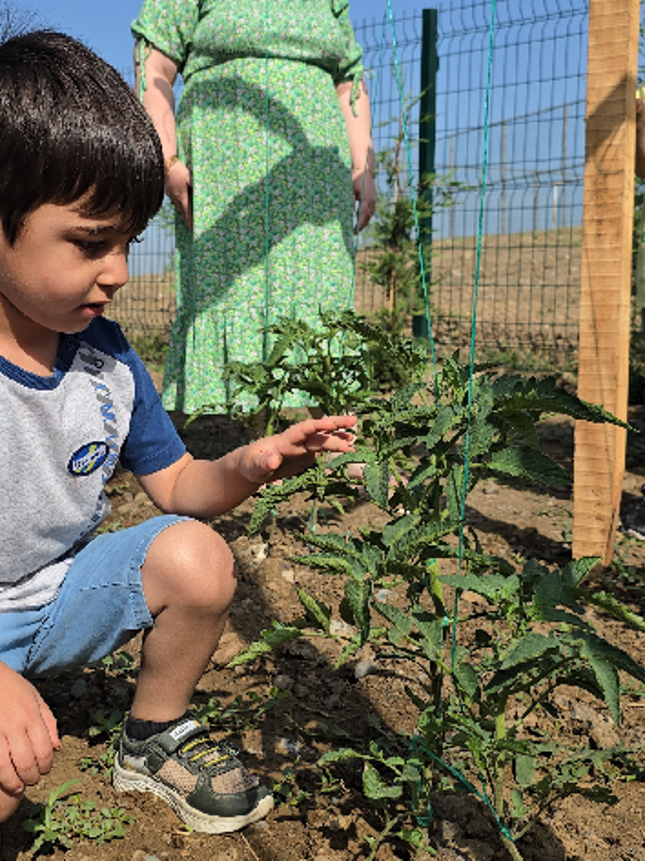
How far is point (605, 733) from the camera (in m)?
2.023
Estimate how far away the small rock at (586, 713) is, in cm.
210.0
